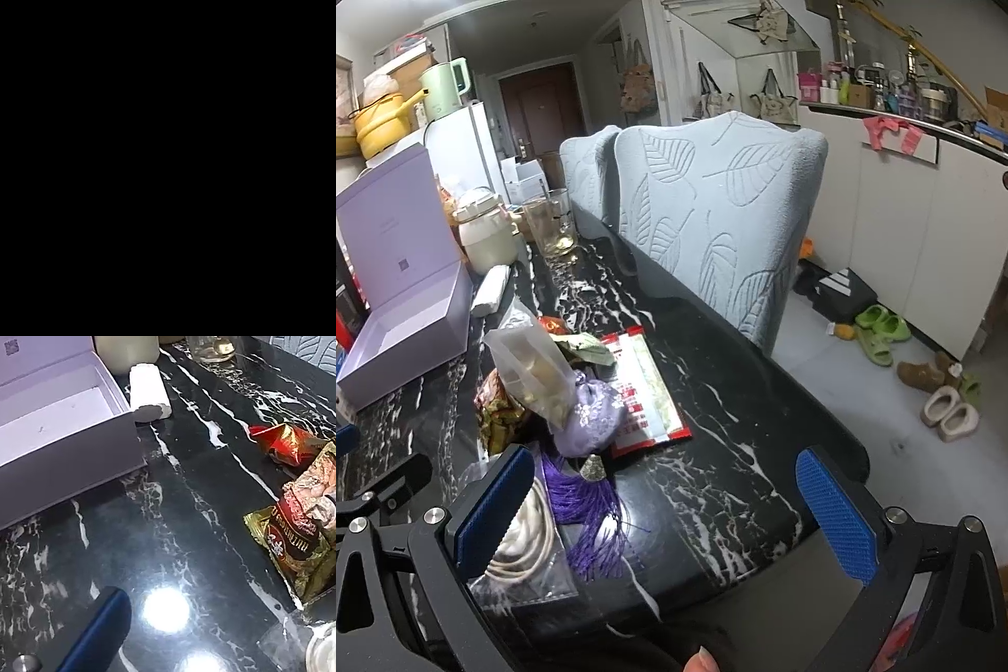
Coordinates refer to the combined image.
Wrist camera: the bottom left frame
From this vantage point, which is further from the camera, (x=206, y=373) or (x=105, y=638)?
(x=206, y=373)

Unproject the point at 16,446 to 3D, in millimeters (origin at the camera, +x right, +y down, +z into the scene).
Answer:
(-188, -65, 386)

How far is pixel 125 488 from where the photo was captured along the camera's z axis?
0.300 m

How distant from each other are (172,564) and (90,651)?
148 mm

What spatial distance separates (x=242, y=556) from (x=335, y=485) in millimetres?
82

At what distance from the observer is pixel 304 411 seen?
13.49 inches

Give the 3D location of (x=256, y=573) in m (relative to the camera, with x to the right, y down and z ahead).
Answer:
(0.056, 0.046, 0.215)

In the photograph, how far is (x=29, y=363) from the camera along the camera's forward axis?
0.409m

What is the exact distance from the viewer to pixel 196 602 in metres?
0.209

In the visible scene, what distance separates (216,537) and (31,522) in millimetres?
166

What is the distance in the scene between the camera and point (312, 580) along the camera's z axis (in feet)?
0.589

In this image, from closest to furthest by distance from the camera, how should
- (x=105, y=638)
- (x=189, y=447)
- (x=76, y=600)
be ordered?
(x=105, y=638) → (x=76, y=600) → (x=189, y=447)

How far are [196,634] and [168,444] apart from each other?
197 mm

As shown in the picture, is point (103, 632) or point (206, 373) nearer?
point (103, 632)

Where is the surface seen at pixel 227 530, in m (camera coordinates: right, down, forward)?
(0.043, 0.019, 0.245)

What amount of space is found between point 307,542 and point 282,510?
2.6cm

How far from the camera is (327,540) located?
0.170m

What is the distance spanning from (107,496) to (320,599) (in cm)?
19.1

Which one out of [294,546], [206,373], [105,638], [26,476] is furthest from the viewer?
[206,373]

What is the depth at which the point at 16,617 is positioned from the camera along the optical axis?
22.5 centimetres

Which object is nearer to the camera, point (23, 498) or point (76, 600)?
point (76, 600)

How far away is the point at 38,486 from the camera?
0.284 meters

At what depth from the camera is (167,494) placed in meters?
0.284
